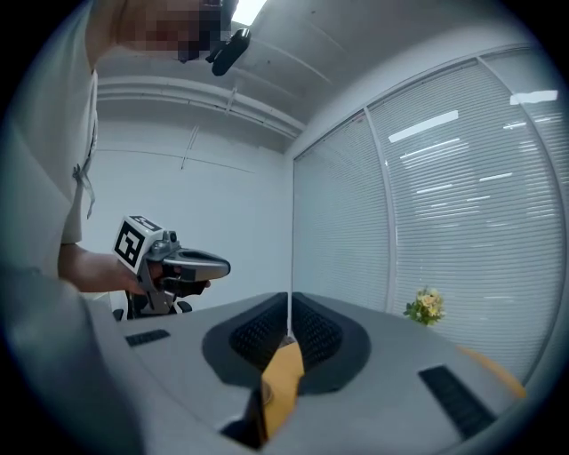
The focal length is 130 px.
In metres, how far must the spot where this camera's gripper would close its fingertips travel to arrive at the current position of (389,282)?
0.910

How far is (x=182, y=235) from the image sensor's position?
1.199 m

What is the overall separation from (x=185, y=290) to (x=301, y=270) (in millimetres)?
1291

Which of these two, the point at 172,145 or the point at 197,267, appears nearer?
the point at 197,267

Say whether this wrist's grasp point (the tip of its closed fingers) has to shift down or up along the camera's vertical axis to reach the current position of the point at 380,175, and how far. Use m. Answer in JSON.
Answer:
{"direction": "up", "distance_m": 0.413}

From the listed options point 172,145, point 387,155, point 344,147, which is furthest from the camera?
point 172,145

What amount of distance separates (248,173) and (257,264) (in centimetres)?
116.2

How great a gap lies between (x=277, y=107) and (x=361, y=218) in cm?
221.1

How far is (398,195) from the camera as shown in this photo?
692 mm

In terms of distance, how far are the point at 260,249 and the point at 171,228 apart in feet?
3.350

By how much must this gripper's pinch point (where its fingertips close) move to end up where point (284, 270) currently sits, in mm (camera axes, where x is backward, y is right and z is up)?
(-1519, -42, -494)

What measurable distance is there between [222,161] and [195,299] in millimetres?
1640

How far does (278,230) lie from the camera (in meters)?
1.738

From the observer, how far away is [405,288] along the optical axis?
60.2cm

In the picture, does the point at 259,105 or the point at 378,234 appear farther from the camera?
the point at 259,105

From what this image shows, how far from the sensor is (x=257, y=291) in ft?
4.893

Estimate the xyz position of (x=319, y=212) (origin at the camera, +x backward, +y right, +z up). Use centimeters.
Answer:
(-126.8, 30.5, 13.6)

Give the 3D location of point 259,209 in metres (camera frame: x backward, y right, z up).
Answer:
(-1.656, -0.362, 0.222)

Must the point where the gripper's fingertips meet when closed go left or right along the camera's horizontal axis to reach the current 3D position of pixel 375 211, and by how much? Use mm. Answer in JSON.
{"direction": "right", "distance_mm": 609}

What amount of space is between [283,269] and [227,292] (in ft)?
2.348

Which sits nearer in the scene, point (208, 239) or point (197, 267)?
point (197, 267)

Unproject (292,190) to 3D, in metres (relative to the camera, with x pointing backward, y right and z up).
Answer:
(-1.673, 0.052, 0.463)

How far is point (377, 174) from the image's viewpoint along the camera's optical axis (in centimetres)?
81.3

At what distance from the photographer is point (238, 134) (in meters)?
1.649

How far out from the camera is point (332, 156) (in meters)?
1.169

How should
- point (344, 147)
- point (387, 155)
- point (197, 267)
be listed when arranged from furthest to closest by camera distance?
point (344, 147) → point (387, 155) → point (197, 267)

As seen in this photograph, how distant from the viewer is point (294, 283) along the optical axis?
4.844 ft
